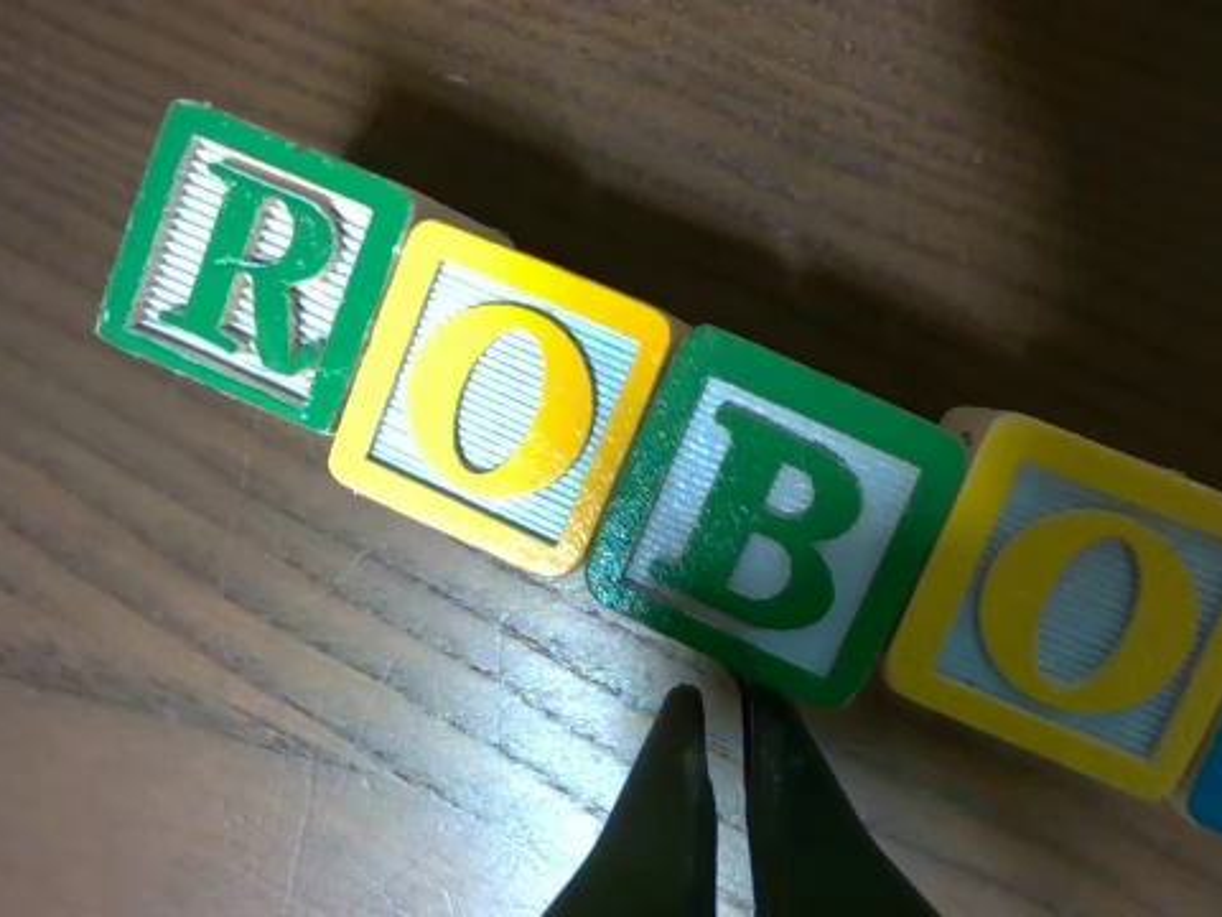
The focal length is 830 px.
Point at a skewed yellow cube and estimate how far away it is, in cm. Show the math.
Position in the image: (1106, 569)
Edge pixels: (1012, 740), (1131, 458)
Size in the image = √((1131 − 1012)² + (740 − 458)²) = 306 px
Physical size ≈ 2.9 cm
Distance = focal length × physical size / size in the image = 830 × 2.9 / 306 = 7.9 cm
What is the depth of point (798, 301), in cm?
10.9
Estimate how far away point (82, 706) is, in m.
0.13
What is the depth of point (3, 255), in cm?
12.4
